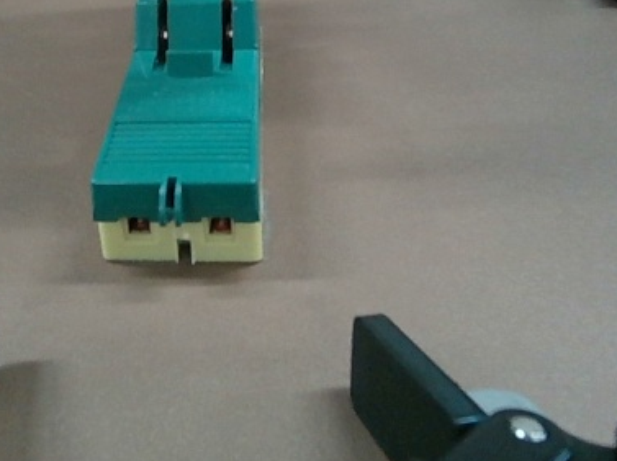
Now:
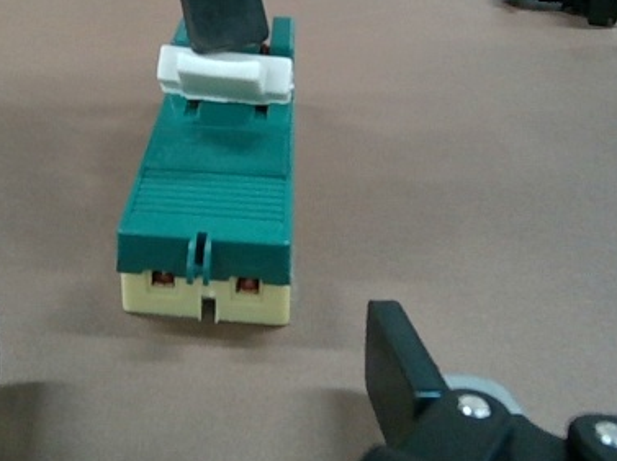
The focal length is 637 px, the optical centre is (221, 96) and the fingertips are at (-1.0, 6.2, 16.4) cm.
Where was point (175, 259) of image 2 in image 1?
[148, 204]
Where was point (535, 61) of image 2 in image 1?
[498, 3]
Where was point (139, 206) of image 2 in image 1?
[111, 158]
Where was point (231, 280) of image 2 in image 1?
[204, 221]
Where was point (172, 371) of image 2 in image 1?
[153, 312]
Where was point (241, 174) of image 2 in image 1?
[208, 121]
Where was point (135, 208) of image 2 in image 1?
[107, 159]
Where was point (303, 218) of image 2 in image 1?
[271, 158]
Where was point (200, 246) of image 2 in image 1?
[171, 189]
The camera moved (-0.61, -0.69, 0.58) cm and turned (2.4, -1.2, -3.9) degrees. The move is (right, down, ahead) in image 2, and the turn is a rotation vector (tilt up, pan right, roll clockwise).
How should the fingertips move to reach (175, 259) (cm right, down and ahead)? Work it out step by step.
In image 1: (148, 204)
Lens distortion: small
Corrected for the turn = (148, 204) rotated by (-2.4, 1.2, 3.9) degrees = (153, 227)
Shift in y = 227 - 259 = -32 px
Pixels from centre = 227 - 96 = 131 px
Depth = (focal length · move down - pixels from centre · move ahead) / shift = (637 · (-0.69) - 131 · 0.58) / (-32) = (-439.53 - 75.98) / (-32) = -515.51 / (-32) = 16.1 cm
Right of the camera = (x - centre x) · depth / focal length = (175 - 221) · 16.1 / 637 = -1.2 cm
Down from the camera = (y - centre y) · depth / focal length = (259 - 96) · 16.1 / 637 = 4.1 cm
From the fingertips = (right, down, depth) - fingertips = (-1.2, 4.1, 16.1) - (-1.0, 6.2, 16.4) = (-0.2, -2.1, -0.3) cm
Would the fingertips close on that exact spot? no
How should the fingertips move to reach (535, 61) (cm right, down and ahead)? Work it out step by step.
In image 1: (498, 3)
Lens distortion: small, but there's too little parallax to triangulate reliably
Depth ≈ 30.5 cm
Right of the camera ≈ 15.2 cm
Down from the camera ≈ -1.7 cm
From the fingertips = (right, down, depth) - fingertips = (15.2, -1.7, 30.5) - (-1.0, 6.2, 16.4) = (16.2, -7.9, 14.1) cm
Would the fingertips close on that exact spot? no
